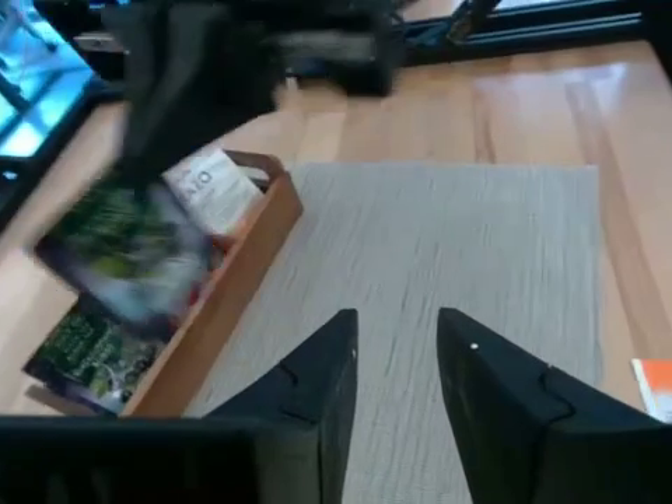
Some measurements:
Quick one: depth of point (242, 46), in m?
~0.197 m.
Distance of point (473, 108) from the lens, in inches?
~18.3 in.
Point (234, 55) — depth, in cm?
~20.0 cm.
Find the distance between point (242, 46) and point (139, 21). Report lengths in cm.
~4.8 cm.
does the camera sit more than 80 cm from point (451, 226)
No.
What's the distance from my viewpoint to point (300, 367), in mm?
~75 mm.
